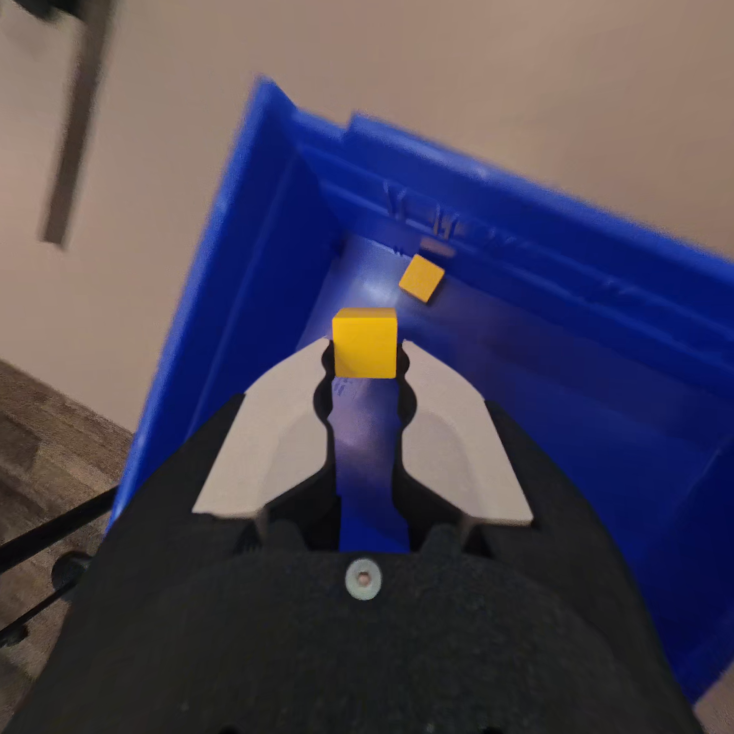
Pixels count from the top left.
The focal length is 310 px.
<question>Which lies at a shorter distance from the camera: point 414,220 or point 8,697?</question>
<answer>Point 414,220</answer>
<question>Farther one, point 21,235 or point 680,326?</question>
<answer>Point 21,235</answer>
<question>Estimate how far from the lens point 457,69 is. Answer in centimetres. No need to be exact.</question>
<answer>18cm</answer>
